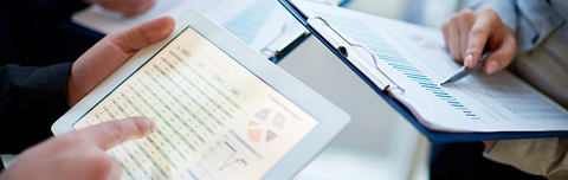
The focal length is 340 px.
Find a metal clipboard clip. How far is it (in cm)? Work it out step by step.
Location: (349, 49)
Opposite edges: (310, 17), (402, 92)
Size in the image = √((402 − 310)² + (92 − 17)²) = 119 px
True size ≈ 12.2 cm
Distance from the camera = focal length × true size ÷ size in the image = 340 × 12.2 ÷ 119 = 34.9 cm
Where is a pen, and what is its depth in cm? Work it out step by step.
Location: (464, 71)
Opposite edges: (440, 84), (490, 53)
Size in the image = √((490 − 440)² + (84 − 53)²) = 59 px
True size ≈ 6.7 cm
Distance from the camera = focal length × true size ÷ size in the image = 340 × 6.7 ÷ 59 = 38.6 cm
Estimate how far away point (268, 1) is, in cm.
55.3
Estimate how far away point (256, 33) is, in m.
0.48
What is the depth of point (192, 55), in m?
0.38
